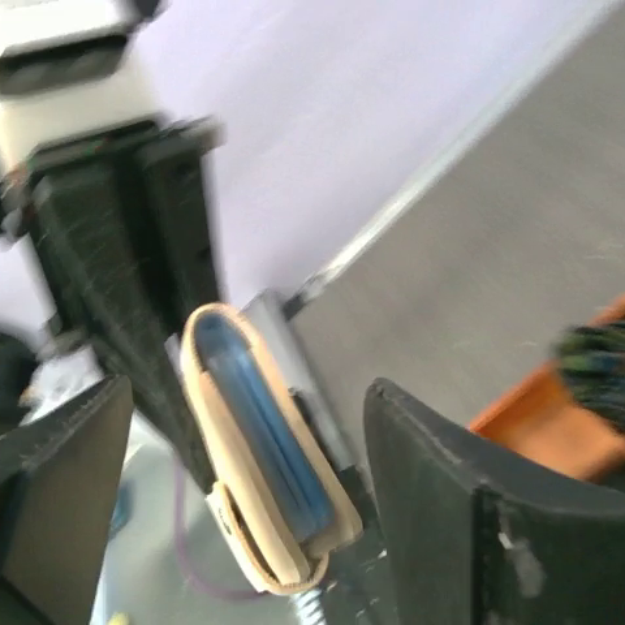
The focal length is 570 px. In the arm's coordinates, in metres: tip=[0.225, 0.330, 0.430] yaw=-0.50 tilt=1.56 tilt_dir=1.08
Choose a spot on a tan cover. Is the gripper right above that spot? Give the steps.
Tan cover: at (283, 565)
Going straight down, the gripper lands at: (248, 390)
Offset right in the image ≈ -0.007 m (as if seen from straight overhead; perspective puts the point's pixel right of the landing spot)
Offset up in the image ≈ -0.039 m
Image right, in the arm's axes = (cos(yaw), sin(yaw)) = (cos(-0.50), sin(-0.50)) = (0.878, -0.479)
Image up, in the arm's axes = (-sin(yaw), cos(yaw)) = (0.479, 0.878)
Move = offset right * image right + offset up * image up = -0.007 * (0.878, -0.479) + (-0.039) * (0.479, 0.878) = (-0.025, -0.031) m
Target = tip + move = (0.225, 0.330) + (-0.025, -0.031) = (0.200, 0.299) m
Distance to move = sqrt((-0.025)^2 + (-0.031)^2) = 0.040 m
Lined up (within 0.02 m)? 0.040 >= 0.02, so no
